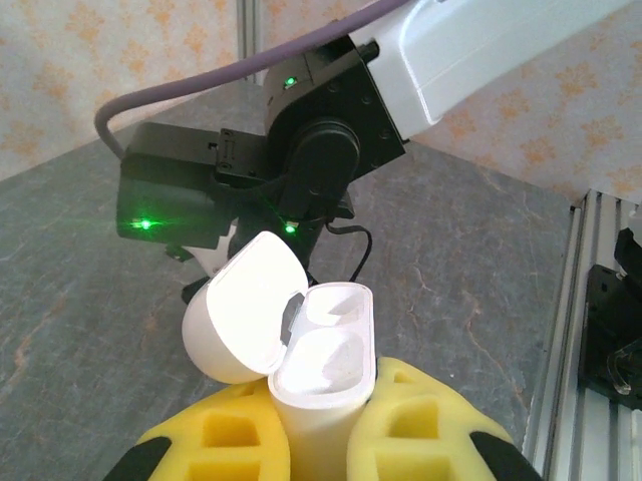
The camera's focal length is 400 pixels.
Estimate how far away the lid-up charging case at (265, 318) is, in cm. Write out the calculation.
Actual span ≈ 3.7 cm
Edges: (206, 285), (375, 381)
Span in the image = √((375 − 206)² + (381 − 285)²) = 194 px
Depth = focal length × actual span ÷ span in the image = 400 × 3.7 ÷ 194 = 7.6 cm
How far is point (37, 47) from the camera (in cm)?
52.8
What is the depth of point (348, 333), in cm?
9.0
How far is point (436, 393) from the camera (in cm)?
7.2
